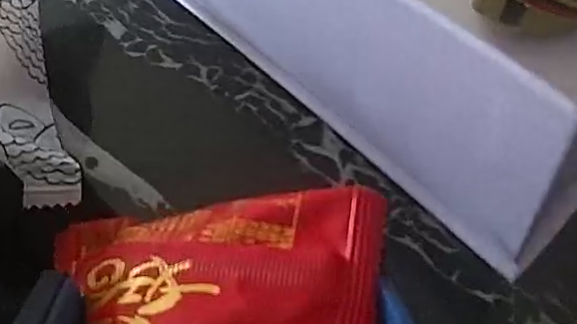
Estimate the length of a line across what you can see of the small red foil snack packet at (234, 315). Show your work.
Physical span ≈ 5.5 cm
Opposite edges: (87, 315), (374, 315)
Span in pixels = 374 - 87 = 287 px
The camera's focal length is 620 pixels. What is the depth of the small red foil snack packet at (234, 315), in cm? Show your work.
Distance = focal length * physical span / span in pixels = 620 * 5.5 / 287 = 11.9 cm
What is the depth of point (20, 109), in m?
0.158
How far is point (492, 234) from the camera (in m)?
0.119
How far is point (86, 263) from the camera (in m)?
0.124
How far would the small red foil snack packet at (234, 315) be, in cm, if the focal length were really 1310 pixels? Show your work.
Distance = focal length * physical span / span in pixels = 1310 * 5.5 / 287 = 25.1 cm
